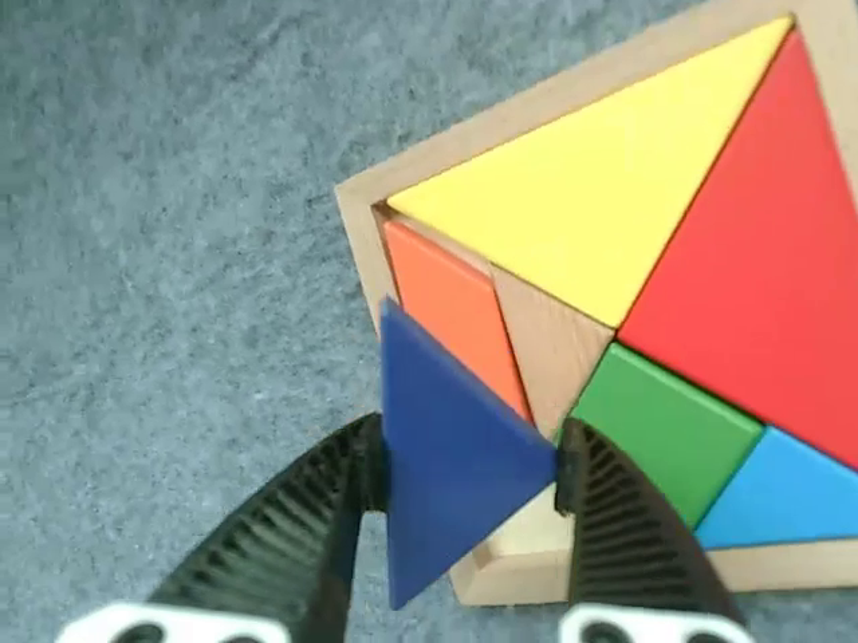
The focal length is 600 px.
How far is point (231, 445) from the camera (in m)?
0.21
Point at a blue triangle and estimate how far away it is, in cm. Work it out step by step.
Location: (791, 494)
Endpoints: (771, 427), (779, 542)
Size in the image = sqrt((779 - 771)^2 + (542 - 427)^2) = 115 px
Physical size ≈ 2.3 cm
Depth = focal length * physical size / size in the image = 600 * 2.3 / 115 = 12.0 cm
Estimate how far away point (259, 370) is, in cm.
19.9
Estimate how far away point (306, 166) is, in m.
0.18
